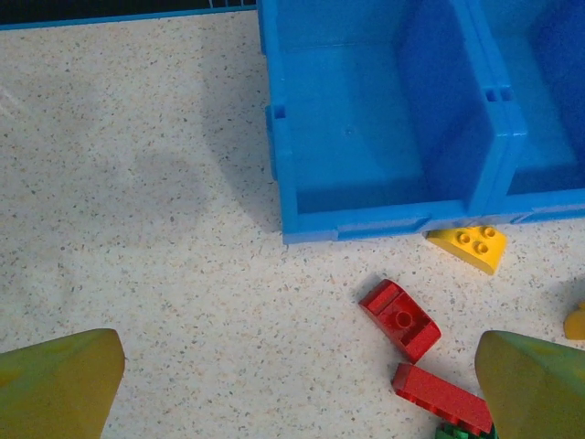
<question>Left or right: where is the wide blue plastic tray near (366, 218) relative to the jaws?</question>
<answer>right</answer>
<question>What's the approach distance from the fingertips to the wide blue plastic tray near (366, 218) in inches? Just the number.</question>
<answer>6.7</answer>
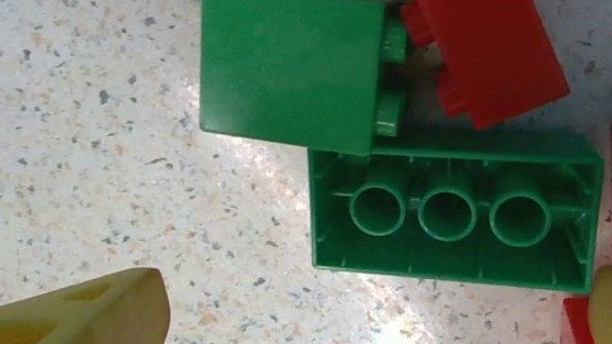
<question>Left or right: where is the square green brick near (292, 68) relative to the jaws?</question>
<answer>left</answer>
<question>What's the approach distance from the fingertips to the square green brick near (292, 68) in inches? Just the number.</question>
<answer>1.1</answer>
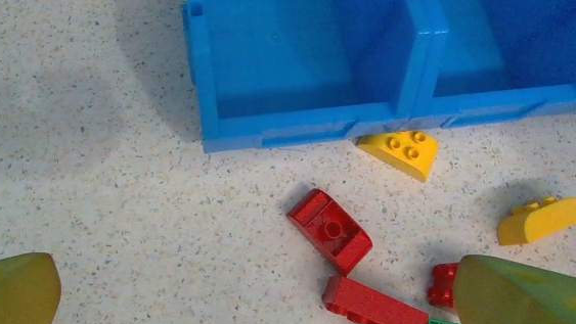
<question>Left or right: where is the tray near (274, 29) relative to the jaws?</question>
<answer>right</answer>
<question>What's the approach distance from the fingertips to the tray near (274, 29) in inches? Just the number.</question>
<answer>12.2</answer>
